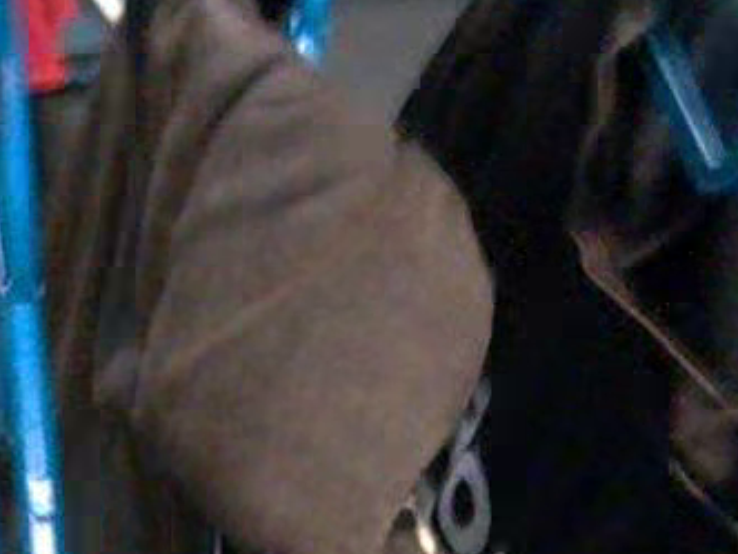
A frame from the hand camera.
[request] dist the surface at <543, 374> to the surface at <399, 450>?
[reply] 105 mm
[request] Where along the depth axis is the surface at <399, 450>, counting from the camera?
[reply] 79 mm
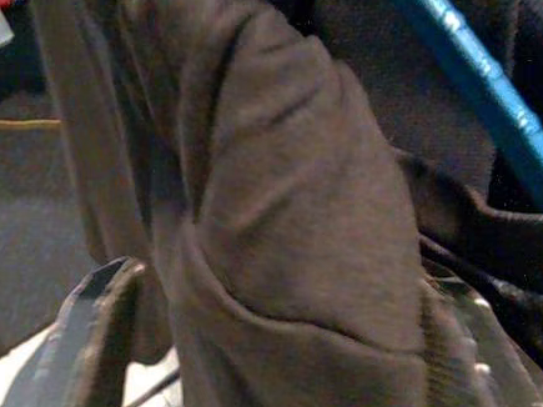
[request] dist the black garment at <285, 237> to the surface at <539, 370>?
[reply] 40 mm
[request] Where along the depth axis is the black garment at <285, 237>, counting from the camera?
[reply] 80 mm
